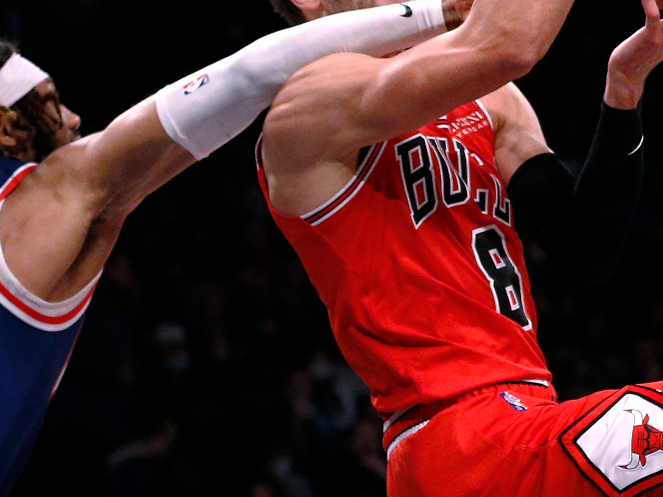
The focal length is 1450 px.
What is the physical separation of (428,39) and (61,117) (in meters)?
0.91

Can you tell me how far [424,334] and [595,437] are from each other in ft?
1.54

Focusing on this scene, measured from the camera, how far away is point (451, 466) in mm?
3047

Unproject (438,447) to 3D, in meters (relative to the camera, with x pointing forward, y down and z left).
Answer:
(3.09, 0.42, -0.23)

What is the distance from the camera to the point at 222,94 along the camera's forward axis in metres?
3.16

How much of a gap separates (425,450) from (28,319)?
89 cm

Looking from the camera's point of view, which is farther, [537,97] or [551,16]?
[537,97]

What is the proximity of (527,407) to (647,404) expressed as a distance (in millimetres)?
257

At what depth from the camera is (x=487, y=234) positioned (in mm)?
3407

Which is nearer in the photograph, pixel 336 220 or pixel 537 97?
pixel 336 220

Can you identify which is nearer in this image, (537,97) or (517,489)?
(517,489)

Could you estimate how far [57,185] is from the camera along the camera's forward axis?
3.14m

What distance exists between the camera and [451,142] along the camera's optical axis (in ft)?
11.4

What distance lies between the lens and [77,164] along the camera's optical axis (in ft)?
10.4

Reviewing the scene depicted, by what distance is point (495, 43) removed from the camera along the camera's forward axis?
2.89 metres

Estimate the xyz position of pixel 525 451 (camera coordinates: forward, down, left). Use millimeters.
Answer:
(2977, 414, -396)

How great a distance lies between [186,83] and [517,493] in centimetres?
113

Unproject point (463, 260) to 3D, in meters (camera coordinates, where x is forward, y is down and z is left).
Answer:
(3.32, 0.03, -0.30)

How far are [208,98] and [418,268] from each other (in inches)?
23.8

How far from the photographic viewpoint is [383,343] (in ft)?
10.7

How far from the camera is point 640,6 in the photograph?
15.0 m
